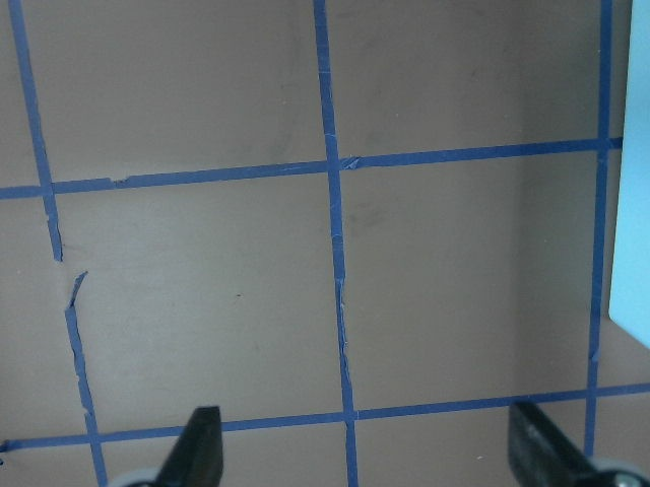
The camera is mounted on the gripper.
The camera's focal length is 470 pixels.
From where this photo was taken, how far away is the spot at column 316, row 245?
(A) 24.1 inches
(B) 16.6 inches
Answer: B
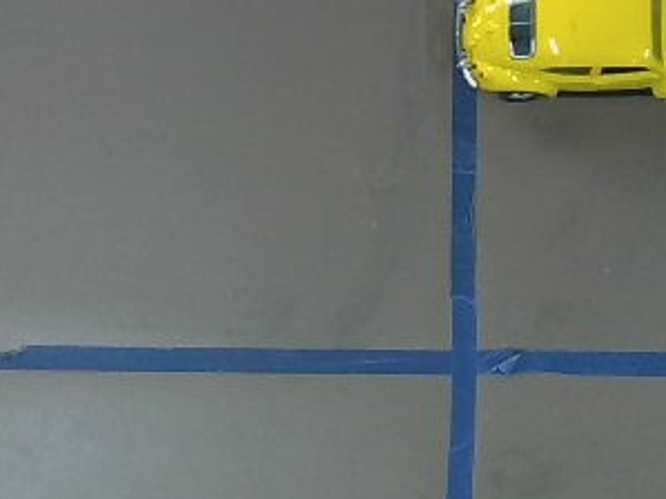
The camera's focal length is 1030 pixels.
From where this photo was taken, how far away is the spot at column 67, row 279?
(A) 32.1 inches
(B) 61.0 inches
(C) 16.9 inches
Answer: C
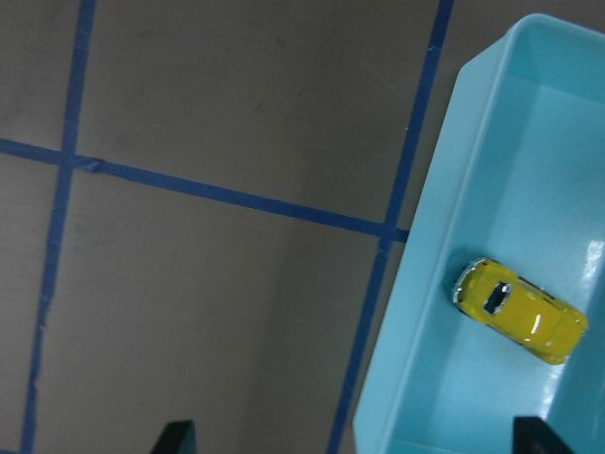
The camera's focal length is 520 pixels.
From where this photo was taken, how far away is the spot at column 187, row 382?
(A) 33.7 inches
(B) 16.1 inches
Answer: B
